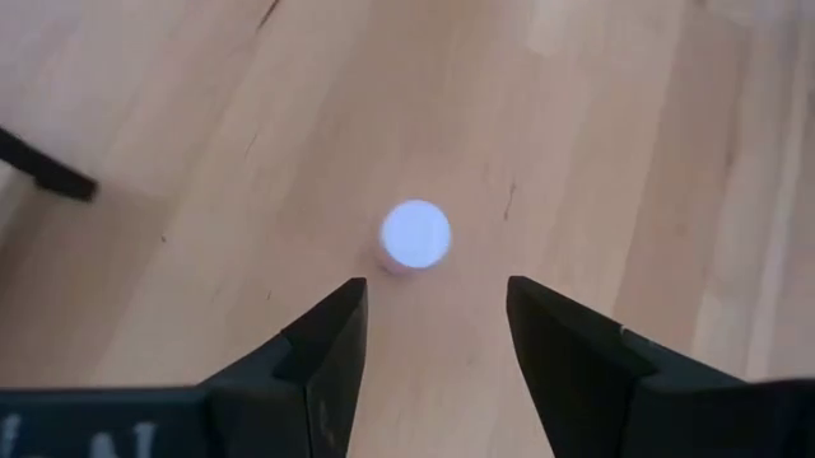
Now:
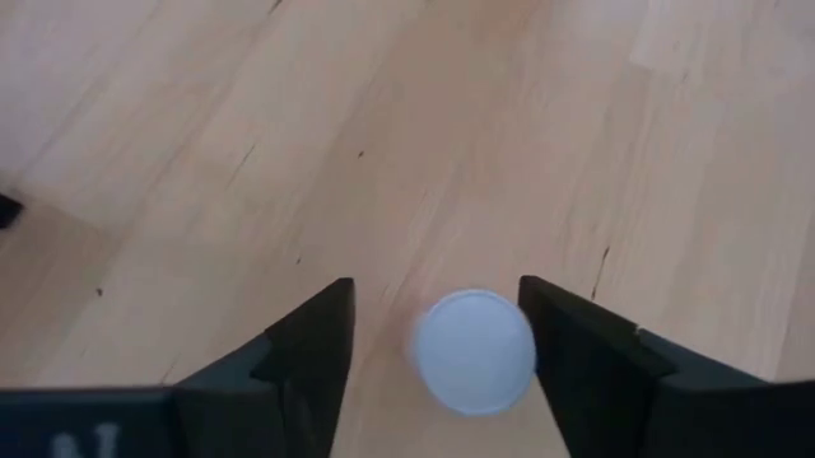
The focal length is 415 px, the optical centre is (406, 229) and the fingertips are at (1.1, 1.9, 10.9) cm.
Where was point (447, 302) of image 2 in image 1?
[404, 210]
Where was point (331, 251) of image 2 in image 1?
[324, 203]
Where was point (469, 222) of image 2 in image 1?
[419, 171]
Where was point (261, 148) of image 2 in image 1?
[264, 131]
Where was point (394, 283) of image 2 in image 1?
[369, 216]
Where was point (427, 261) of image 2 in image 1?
[392, 201]
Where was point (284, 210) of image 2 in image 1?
[287, 176]
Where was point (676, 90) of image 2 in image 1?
[557, 63]
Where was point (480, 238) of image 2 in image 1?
[428, 182]
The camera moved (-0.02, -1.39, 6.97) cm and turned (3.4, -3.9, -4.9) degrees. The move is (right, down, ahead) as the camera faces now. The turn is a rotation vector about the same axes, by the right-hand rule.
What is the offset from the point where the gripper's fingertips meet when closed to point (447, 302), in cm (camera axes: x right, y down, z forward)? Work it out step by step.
Same point in image 1: (404, 210)
Lens distortion: small
Corrected for the turn = (404, 210) rotated by (-3.4, 3.9, 4.9) degrees = (433, 236)
Parallax in y = 236 − 302 = -66 px
Pixels from centre = 236 − 229 = 7 px
Depth = (focal length × move down − pixels from centre × move ahead) ÷ parallax = (415 × (-1.39) − 7 × 6.97) ÷ (-66) = (-576.85 − 48.79) ÷ (-66) = -625.64 ÷ (-66) = 9.5 cm
Right of the camera = (x − centre x) × depth ÷ focal length = (447 − 406) × 9.5 ÷ 415 = 0.9 cm
Down from the camera = (y − centre y) × depth ÷ focal length = (302 − 229) × 9.5 ÷ 415 = 1.7 cm
From the fingertips = (right, down, depth) − fingertips = (0.9, 1.7, 9.5) − (1.1, 1.9, 10.9) = (-0.2, -0.2, -1.4) cm
Is that point where the fingertips would close? yes
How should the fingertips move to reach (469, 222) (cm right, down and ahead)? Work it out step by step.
Same point in image 1: (419, 171)
Lens distortion: small
Corrected for the turn = (419, 171) rotated by (-3.4, 3.9, 4.9) degrees = (451, 198)
Parallax in y = 198 − 222 = -24 px
Pixels from centre = 198 − 229 = -31 px
Depth = (focal length × move down − pixels from centre × move ahead) ÷ parallax = (415 × (-1.39) − (-31) × 6.97) ÷ (-24) = (-576.85 − (-216.07)) ÷ (-24) = -360.78 ÷ (-24) = 15.0 cm
Right of the camera = (x − centre x) × depth ÷ focal length = (469 − 406) × 15.0 ÷ 415 = 2.3 cm
Down from the camera = (y − centre y) × depth ÷ focal length = (222 − 229) × 15.0 ÷ 415 = -0.3 cm
From the fingertips = (right, down, depth) − fingertips = (2.3, -0.3, 15.0) − (1.1, 1.9, 10.9) = (1.2, -2.2, 4.1) cm
Is that point where the fingertips would close? no
